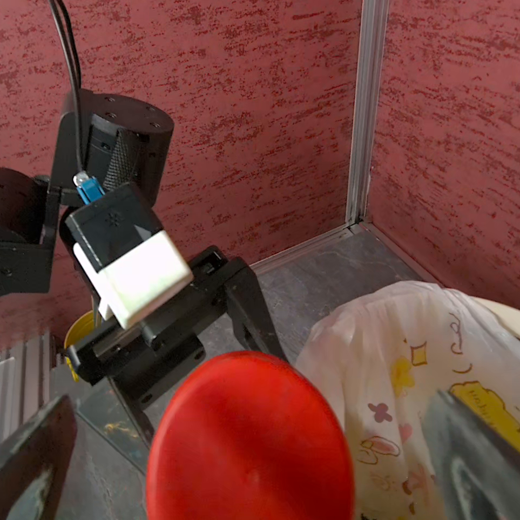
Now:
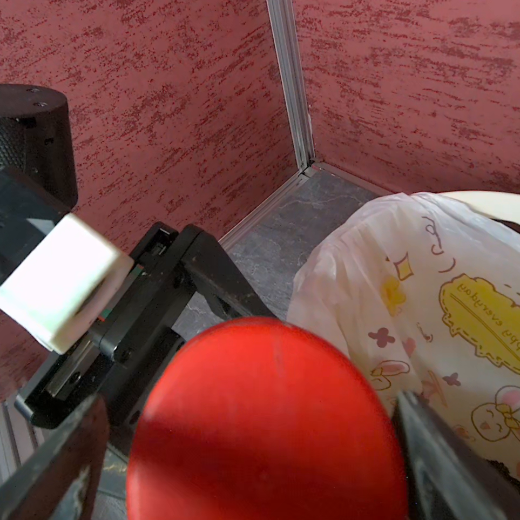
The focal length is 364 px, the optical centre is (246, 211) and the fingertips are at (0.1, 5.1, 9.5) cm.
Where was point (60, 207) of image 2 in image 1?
[157, 223]
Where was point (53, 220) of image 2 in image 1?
[150, 231]
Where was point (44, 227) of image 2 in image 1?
[143, 234]
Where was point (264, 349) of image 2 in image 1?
[273, 385]
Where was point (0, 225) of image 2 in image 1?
[116, 224]
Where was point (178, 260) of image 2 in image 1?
[221, 283]
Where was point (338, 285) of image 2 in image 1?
[351, 349]
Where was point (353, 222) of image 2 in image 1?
[381, 295]
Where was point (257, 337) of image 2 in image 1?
[270, 374]
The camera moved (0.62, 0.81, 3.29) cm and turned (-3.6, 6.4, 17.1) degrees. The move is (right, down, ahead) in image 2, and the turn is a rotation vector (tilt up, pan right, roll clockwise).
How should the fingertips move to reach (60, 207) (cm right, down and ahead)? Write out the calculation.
Match in image 1: (157, 223)
Lens distortion: small
Corrected for the turn = (157, 223) rotated by (3.6, -6.4, -17.1) degrees = (118, 233)
Shift in x = 118 - 60 = 58 px
Pixels from centre = 118 - 246 = -128 px
Depth = (focal length * move right - pixels from centre * move ahead) / shift = (364 * 0.62 - (-128) * 3.29) / 58 = (225.68 - (-421.12)) / 58 = 646.8 / 58 = 11.2 cm
Right of the camera = (x - centre x) * depth / focal length = (60 - 246) * 11.2 / 364 = -5.7 cm
Down from the camera = (y - centre y) * depth / focal length = (207 - 211) * 11.2 / 364 = -0.1 cm
From the fingertips = (right, down, depth) - fingertips = (-5.7, -0.1, 11.2) - (0.1, 5.1, 9.5) = (-5.8, -5.2, 1.7) cm
Would the fingertips close on that exact spot? no
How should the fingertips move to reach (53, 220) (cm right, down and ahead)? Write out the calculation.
Match in image 1: (150, 231)
Lens distortion: small
Corrected for the turn = (150, 231) rotated by (3.6, -6.4, -17.1) degrees = (113, 243)
Shift in x = 113 - 53 = 60 px
Pixels from centre = 113 - 246 = -133 px
Depth = (focal length * move right - pixels from centre * move ahead) / shift = (364 * 0.62 - (-133) * 3.29) / 60 = (225.68 - (-437.57)) / 60 = 663.25 / 60 = 11.1 cm
Right of the camera = (x - centre x) * depth / focal length = (53 - 246) * 11.1 / 364 = -5.9 cm
Down from the camera = (y - centre y) * depth / focal length = (220 - 211) * 11.1 / 364 = 0.3 cm
From the fingertips = (right, down, depth) - fingertips = (-5.9, 0.3, 11.1) - (0.1, 5.1, 9.5) = (-6.0, -4.8, 1.6) cm
Would the fingertips close on that exact spot? no
